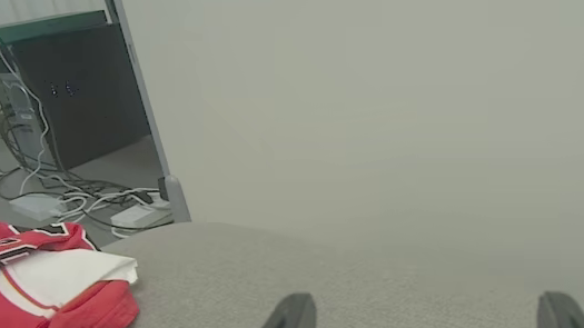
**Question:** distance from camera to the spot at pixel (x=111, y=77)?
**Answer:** 243.9 centimetres.

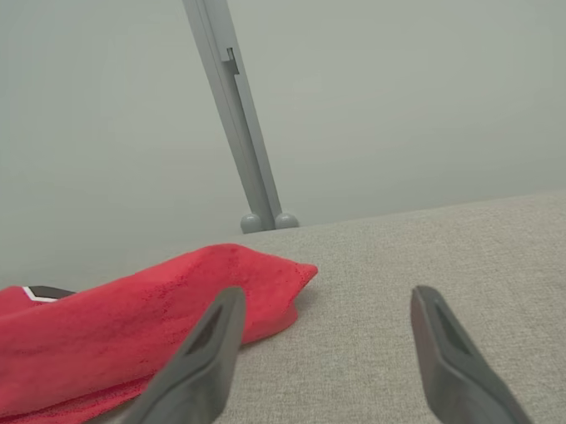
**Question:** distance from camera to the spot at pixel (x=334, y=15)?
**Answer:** 57.1 centimetres.

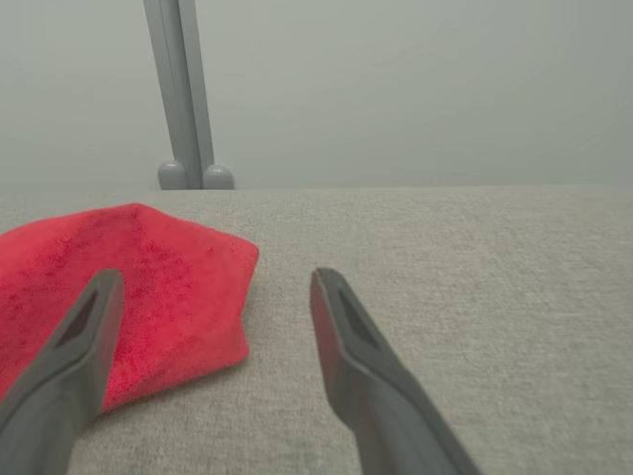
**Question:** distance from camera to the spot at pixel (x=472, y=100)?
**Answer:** 54.9 centimetres.

